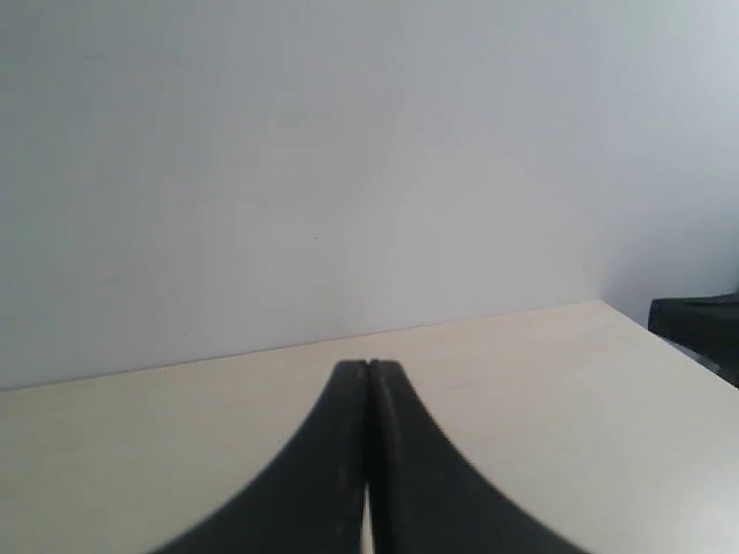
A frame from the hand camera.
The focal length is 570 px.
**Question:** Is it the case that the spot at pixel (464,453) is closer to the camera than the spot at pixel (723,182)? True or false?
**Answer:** True

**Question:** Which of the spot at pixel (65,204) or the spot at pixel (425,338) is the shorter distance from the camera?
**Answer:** The spot at pixel (65,204)

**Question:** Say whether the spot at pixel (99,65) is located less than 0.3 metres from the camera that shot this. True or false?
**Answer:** False

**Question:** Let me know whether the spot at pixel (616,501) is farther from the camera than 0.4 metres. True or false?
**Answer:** True

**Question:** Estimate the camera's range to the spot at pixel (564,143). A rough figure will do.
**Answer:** 0.83 metres

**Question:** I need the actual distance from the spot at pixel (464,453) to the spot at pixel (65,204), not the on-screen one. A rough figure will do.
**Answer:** 0.50 metres

